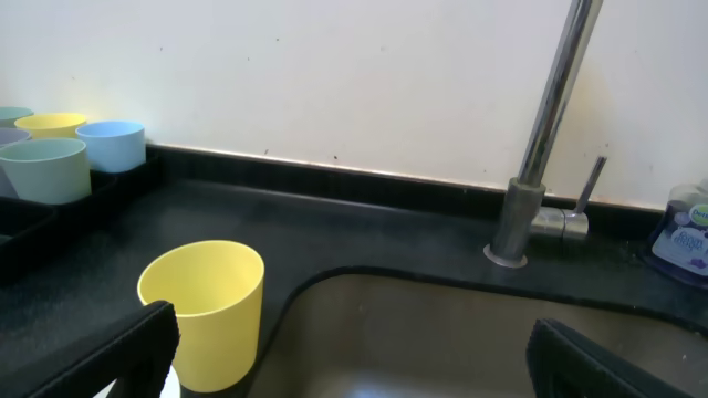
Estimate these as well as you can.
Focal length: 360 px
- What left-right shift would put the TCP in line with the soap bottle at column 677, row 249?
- Right 31.6 cm
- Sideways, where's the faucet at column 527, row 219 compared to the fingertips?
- Right 15.5 cm
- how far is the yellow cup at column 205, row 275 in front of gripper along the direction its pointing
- 10.8 cm
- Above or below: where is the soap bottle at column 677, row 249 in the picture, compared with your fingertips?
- Above
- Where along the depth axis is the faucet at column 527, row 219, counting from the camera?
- 35.3 cm
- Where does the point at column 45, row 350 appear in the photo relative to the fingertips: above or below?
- Below
